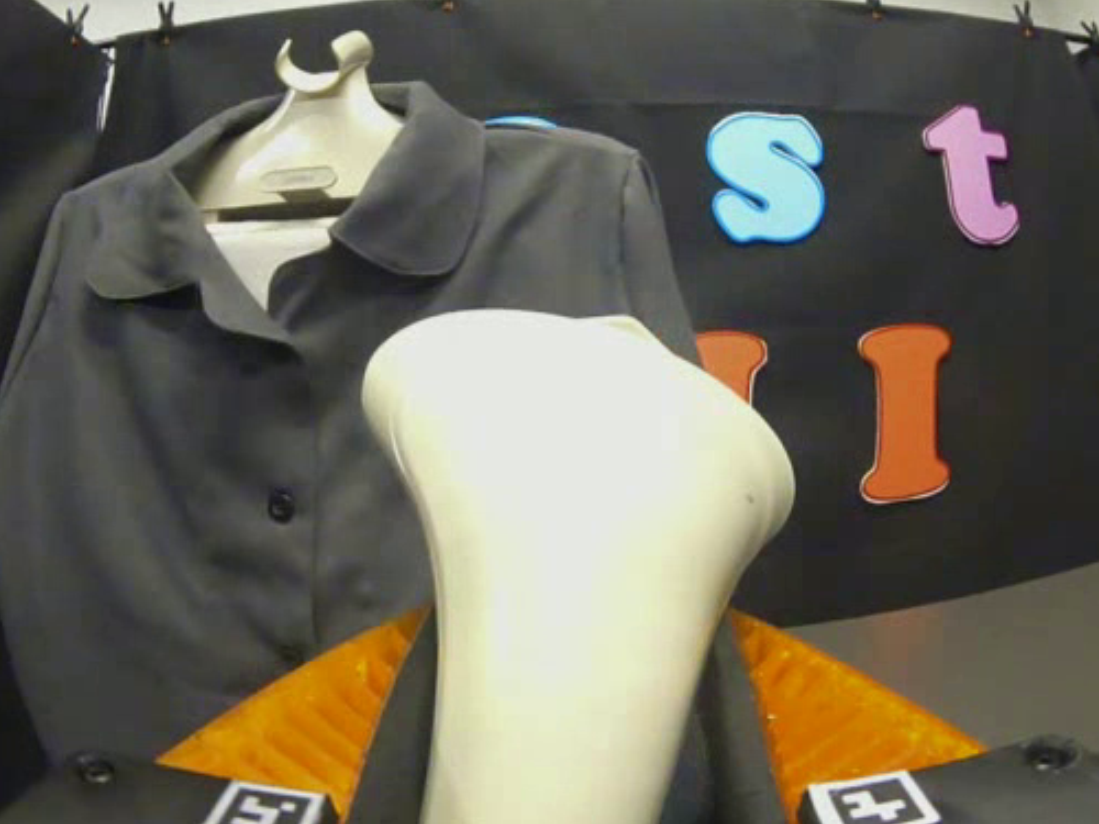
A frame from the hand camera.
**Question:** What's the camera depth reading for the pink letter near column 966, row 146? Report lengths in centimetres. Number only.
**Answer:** 119.4

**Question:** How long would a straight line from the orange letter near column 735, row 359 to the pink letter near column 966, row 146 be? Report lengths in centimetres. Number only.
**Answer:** 67.3

